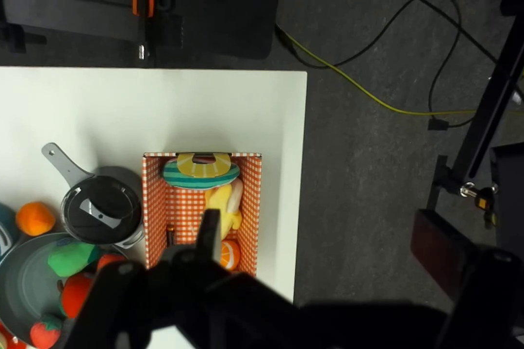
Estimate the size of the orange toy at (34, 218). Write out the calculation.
Actual size ≈ 5.6 cm
Endpoints: (22, 206), (47, 231)
Apparent size = √((47 - 22)² + (231 - 206)²) = 35 px
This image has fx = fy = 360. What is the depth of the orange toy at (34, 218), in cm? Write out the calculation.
Distance from the camera = focal length × actual size / apparent size = 360 × 5.6 / 35 = 57.6 cm
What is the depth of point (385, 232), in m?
1.714
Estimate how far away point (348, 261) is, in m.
1.726
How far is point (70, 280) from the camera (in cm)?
60.6
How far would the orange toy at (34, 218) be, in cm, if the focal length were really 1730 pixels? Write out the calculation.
Distance from the camera = focal length × actual size / apparent size = 1730 × 5.6 / 35 = 276.8 cm
